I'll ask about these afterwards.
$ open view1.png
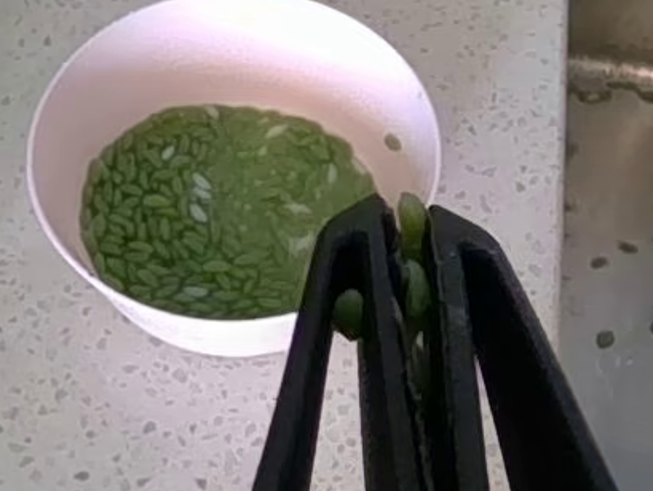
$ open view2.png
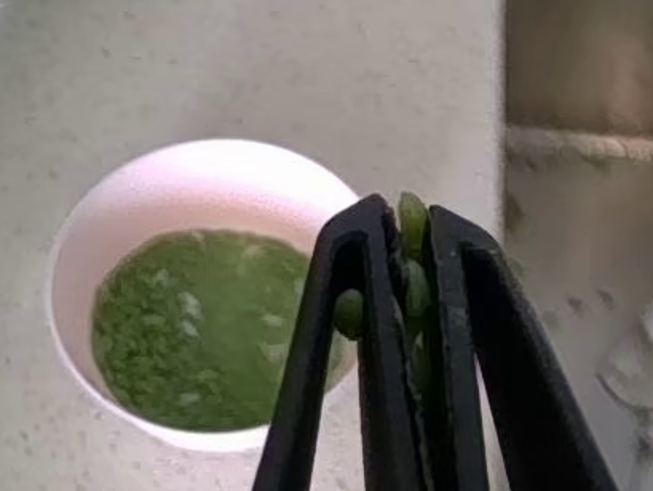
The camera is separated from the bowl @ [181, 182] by 39 cm.
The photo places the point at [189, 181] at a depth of 39 cm.
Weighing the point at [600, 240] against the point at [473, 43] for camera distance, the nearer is the point at [473, 43].
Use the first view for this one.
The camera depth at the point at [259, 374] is 31 cm.
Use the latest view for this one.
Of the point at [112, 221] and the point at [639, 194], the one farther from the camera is the point at [639, 194].
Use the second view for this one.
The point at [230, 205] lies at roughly 40 cm from the camera.
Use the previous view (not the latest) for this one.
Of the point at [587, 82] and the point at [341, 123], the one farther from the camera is the point at [587, 82].
